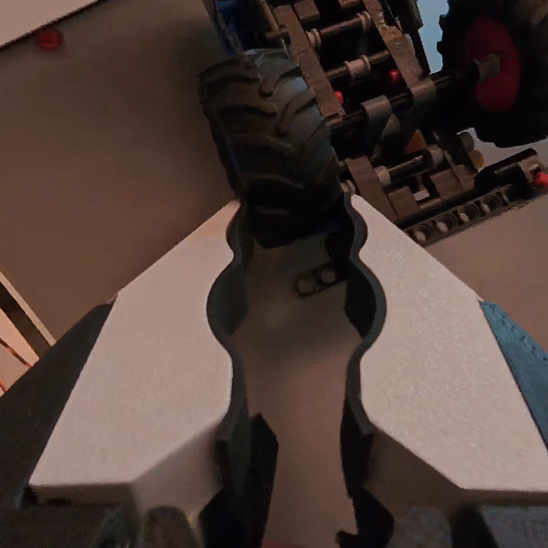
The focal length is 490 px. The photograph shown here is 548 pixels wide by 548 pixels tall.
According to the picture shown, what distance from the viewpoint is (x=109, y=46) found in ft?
0.744

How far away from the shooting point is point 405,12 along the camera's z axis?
165 mm

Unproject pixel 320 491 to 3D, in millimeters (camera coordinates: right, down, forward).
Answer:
(16, 69, 163)

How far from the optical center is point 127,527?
66 millimetres

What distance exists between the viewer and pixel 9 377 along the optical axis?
0.510ft

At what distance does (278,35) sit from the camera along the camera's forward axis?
160 mm

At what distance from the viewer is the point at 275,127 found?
0.119 m

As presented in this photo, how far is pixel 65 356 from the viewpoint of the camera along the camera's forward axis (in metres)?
0.085

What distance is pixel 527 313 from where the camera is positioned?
8.49 inches

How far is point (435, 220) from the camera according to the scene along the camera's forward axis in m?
0.154

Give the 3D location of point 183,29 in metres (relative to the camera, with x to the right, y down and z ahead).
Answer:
(-0.043, -0.124, 0.243)

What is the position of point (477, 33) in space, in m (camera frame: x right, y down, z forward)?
(0.067, -0.079, 0.152)

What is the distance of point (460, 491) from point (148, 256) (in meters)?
0.145
